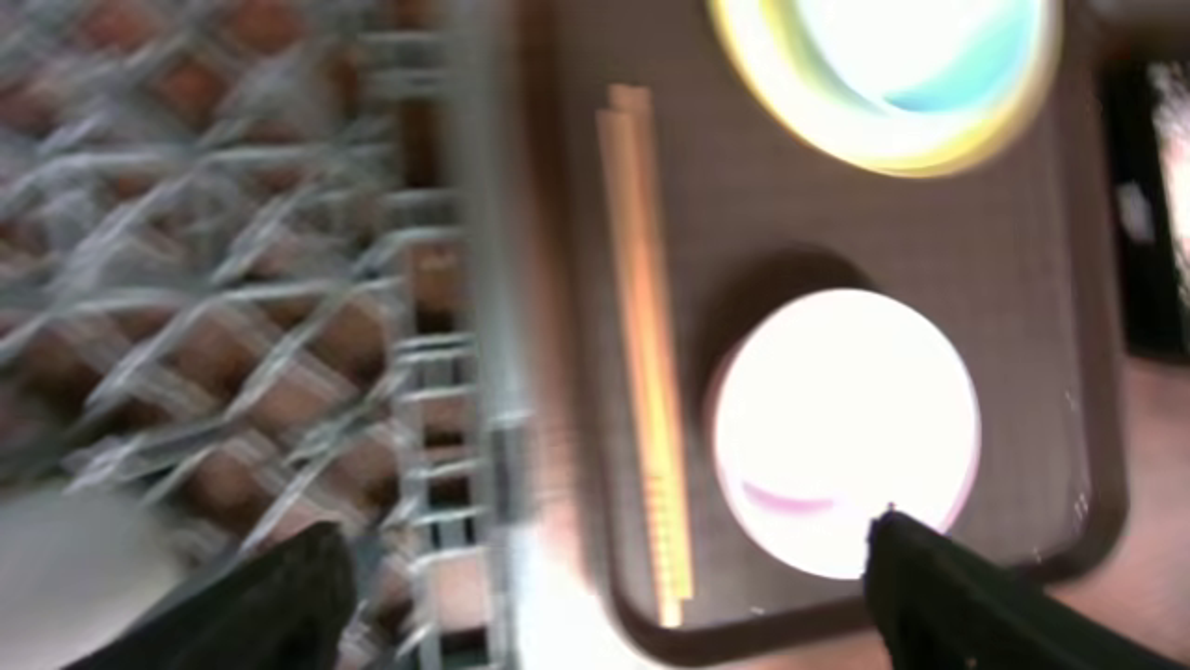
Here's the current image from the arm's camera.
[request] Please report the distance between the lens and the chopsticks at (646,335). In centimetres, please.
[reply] 28.0 centimetres
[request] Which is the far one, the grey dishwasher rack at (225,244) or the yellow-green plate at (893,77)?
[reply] the yellow-green plate
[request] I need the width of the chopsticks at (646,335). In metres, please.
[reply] 0.024 metres
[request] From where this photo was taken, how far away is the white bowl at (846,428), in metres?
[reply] 0.296 metres
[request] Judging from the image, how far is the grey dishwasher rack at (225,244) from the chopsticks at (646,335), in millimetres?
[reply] 179 millimetres
